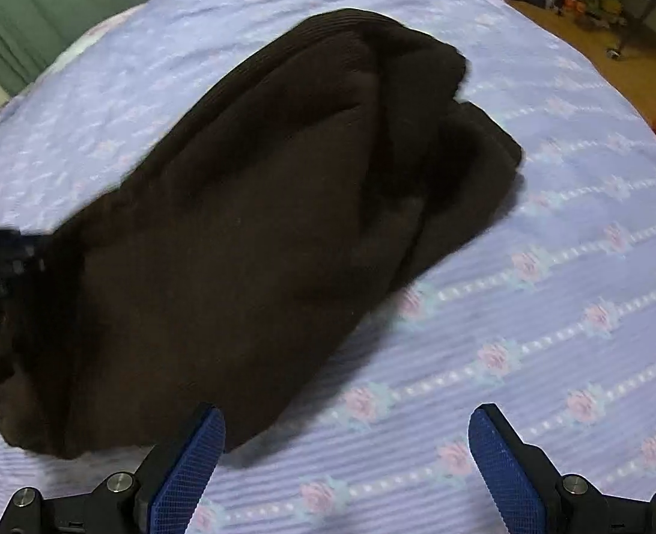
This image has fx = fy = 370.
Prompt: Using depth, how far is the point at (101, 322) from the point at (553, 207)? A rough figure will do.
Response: Estimated: 14in.

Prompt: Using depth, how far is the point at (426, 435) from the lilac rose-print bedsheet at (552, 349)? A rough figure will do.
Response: Estimated: 4in.

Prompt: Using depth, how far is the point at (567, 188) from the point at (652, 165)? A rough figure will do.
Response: Estimated: 5in.

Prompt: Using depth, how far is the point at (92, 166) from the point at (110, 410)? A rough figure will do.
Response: Estimated: 14in.

